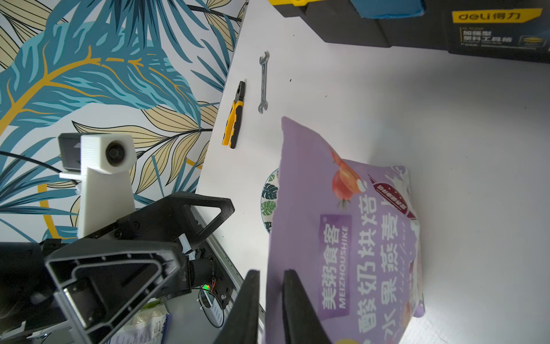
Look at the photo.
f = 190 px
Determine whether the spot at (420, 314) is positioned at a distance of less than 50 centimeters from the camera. Yes.
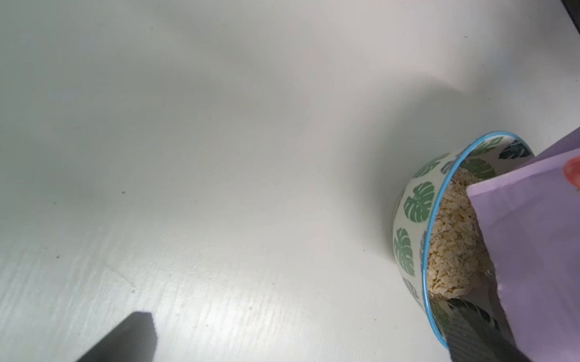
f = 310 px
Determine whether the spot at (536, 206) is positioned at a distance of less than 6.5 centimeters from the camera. No.
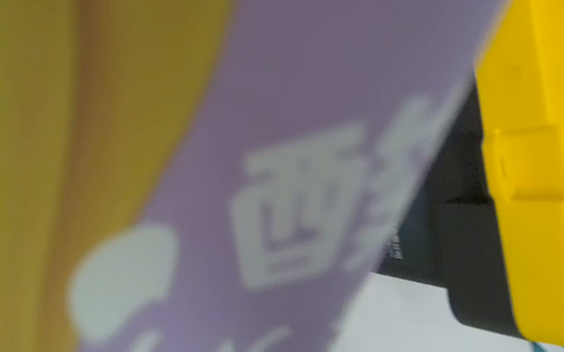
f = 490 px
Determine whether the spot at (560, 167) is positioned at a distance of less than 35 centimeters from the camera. Yes.
